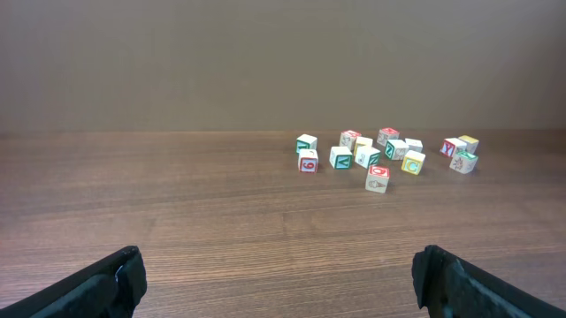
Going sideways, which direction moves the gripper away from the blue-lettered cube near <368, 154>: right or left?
left
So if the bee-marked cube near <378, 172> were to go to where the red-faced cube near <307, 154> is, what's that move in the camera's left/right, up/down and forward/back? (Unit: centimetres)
left 10.6 centimetres, up 3.0 centimetres and forward 4.2 centimetres
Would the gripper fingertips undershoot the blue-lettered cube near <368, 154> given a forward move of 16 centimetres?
yes
